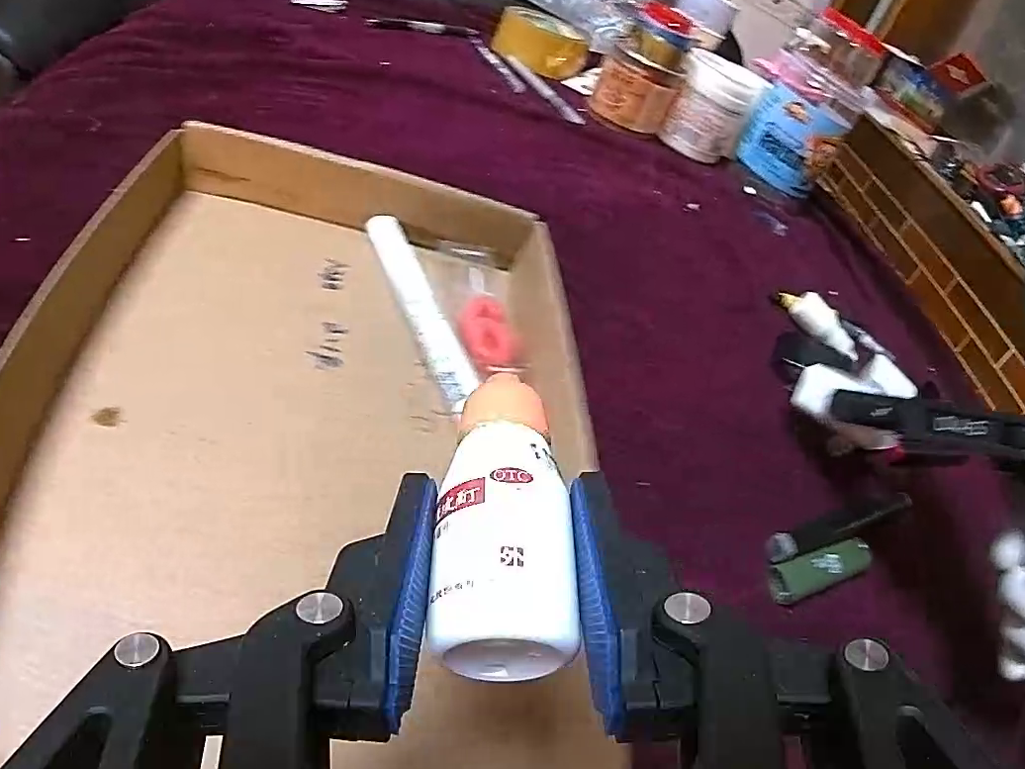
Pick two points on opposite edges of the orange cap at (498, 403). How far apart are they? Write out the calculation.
Actual size ~ 1.8 cm
Endpoints: (466, 402), (542, 405)
Size in pixels = sqrt((542 - 466)**2 + (405 - 402)**2) = 76 px
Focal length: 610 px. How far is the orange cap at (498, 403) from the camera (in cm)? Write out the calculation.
Distance = focal length * actual size / size in pixels = 610 * 1.8 / 76 = 14.4 cm
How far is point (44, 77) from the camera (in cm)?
31.1
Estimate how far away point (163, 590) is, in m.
0.159
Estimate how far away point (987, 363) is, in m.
0.885
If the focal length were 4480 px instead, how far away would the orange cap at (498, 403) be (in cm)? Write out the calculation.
Distance = focal length * actual size / size in pixels = 4480 * 1.8 / 76 = 106.1 cm
